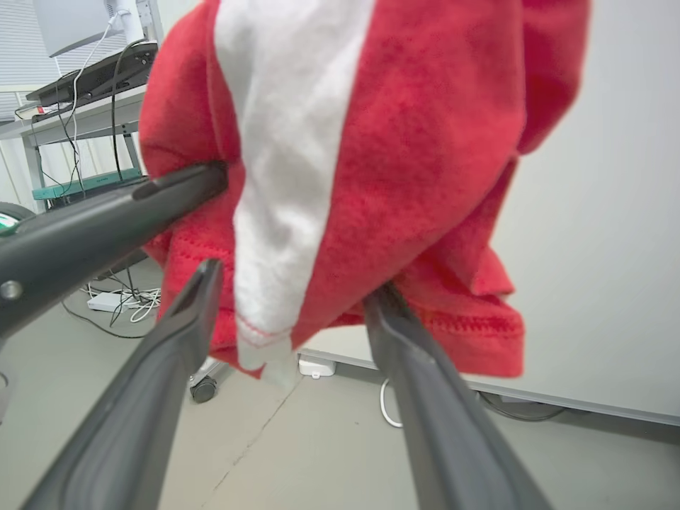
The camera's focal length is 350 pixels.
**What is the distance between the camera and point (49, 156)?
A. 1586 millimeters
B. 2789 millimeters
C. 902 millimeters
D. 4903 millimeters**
A.

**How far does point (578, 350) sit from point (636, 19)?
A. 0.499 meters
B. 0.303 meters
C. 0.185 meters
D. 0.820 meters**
A.

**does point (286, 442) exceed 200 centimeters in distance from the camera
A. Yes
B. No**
B.

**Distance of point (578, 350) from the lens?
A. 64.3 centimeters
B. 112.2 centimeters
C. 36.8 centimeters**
A.

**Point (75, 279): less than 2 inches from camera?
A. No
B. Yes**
A.

